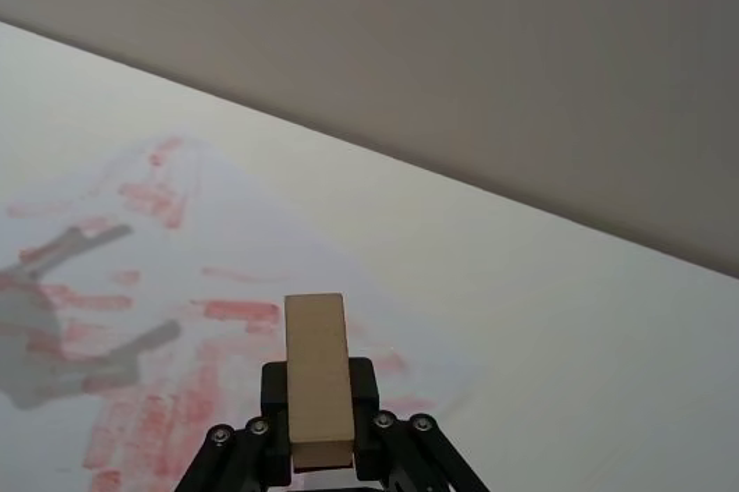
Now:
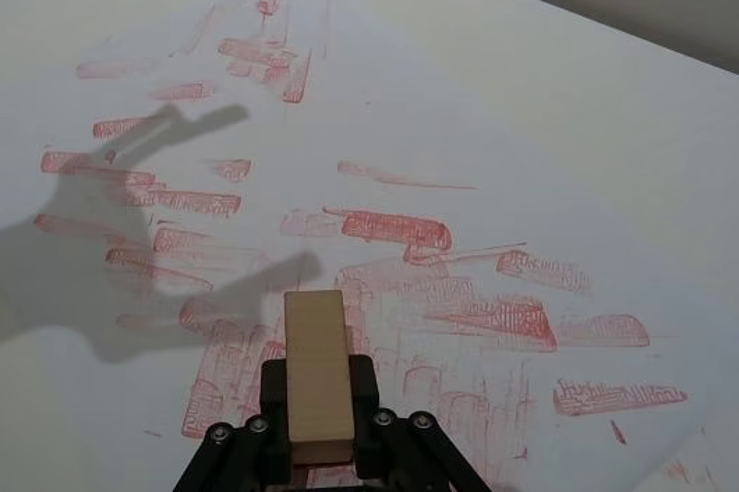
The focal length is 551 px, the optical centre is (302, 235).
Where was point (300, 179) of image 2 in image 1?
[176, 281]
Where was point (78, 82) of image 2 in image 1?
[9, 219]
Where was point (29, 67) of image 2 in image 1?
out of view
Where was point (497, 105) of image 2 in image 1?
[314, 223]
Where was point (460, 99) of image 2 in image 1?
[290, 220]
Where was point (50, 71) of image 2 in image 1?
out of view
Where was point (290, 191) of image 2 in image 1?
[168, 290]
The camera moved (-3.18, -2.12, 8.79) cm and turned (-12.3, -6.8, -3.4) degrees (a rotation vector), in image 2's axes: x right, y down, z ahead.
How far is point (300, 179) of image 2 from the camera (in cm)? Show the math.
Same point in image 1: (176, 281)
Lens distortion: small
Corrected for the turn = (176, 281) rotated by (12.3, 6.8, 3.4) degrees = (244, 157)
Parallax in x = 244 - 300 = -56 px
Pixels from centre = 244 - 302 = -58 px
Depth = (focal length * move right - pixels from centre * move ahead) / parallax = (551 * (-3.18) - (-58) * 8.79) / (-56) = (-1752.18 - (-509.82)) / (-56) = -1242.36 / (-56) = 22.2 cm
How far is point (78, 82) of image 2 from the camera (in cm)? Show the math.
Same point in image 1: (9, 219)
Lens distortion: small
Corrected for the turn = (9, 219) rotated by (12.3, 6.8, 3.4) degrees = (85, 87)
Parallax in x = 85 - 78 = 7 px, too small to triangulate
Estimated depth: about 25.8 cm
